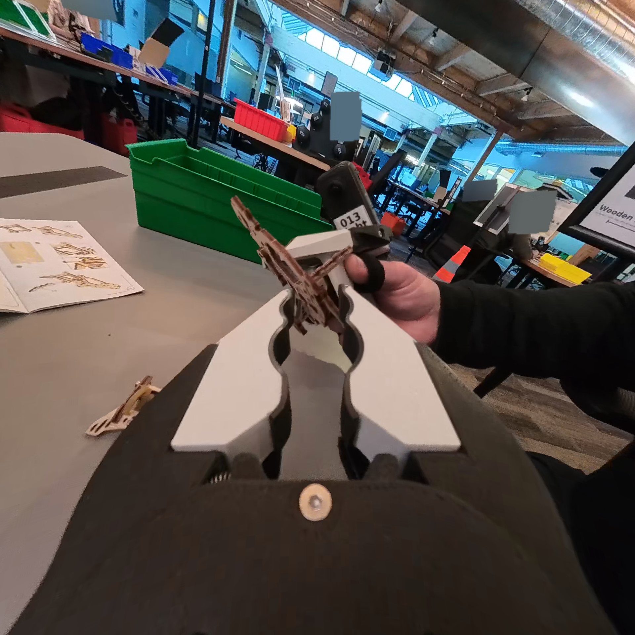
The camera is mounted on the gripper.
Measured from the camera, the farther of the brown laser-cut wooden model assembly at pixel 302,292 and the spot at 331,157 is the spot at 331,157.
Of the grey tabletop at pixel 171,309 and the spot at 288,168, the one farther from the camera is the spot at 288,168.
The open instruction booklet at pixel 62,261 has a depth from the camera of 27.3cm.
The green plastic bin at pixel 213,192 appears at a camera distance of 36.1cm.
